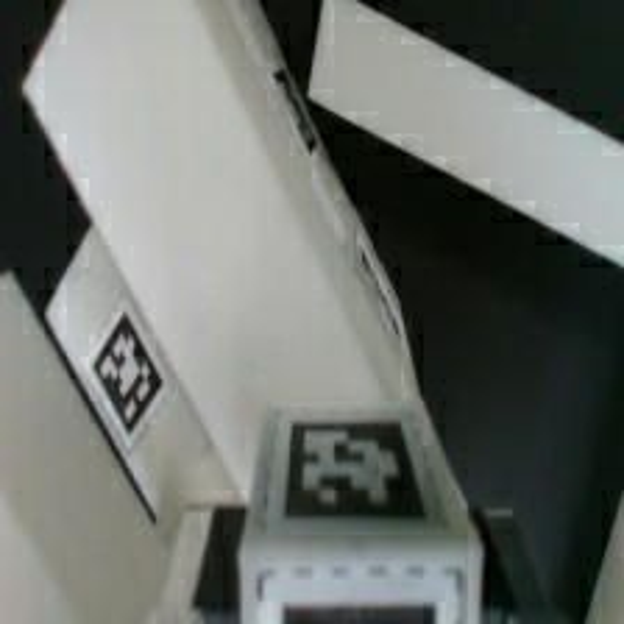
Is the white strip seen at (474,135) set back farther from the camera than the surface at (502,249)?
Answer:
no
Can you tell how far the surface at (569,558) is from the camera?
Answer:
about 19 centimetres
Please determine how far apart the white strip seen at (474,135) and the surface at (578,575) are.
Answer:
about 12 centimetres
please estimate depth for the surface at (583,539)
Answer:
about 19 centimetres
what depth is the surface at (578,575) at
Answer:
about 19 centimetres
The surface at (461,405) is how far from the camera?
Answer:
about 19 centimetres
